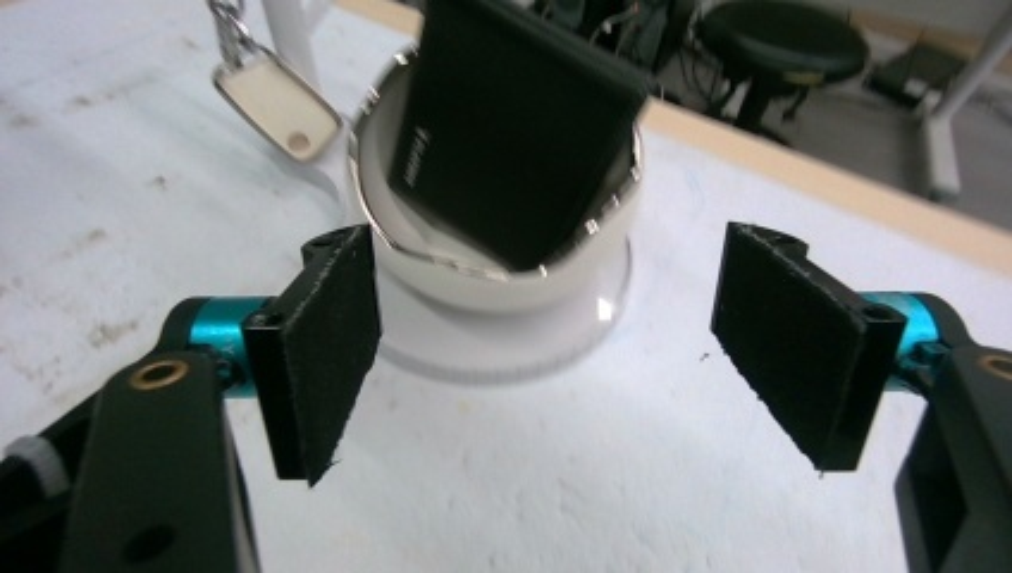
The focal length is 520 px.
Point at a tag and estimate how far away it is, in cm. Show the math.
Pixel: (266, 89)
Opposite edges: (253, 126), (300, 79)
Apparent size = sqrt((300 - 253)^2 + (126 - 79)^2) = 66 px
Real size ≈ 4.0 cm
Distance = focal length * real size / apparent size = 520 * 4.0 / 66 = 31.5 cm
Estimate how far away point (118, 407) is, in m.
0.060
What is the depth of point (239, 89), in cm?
29.7
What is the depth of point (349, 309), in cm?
9.2
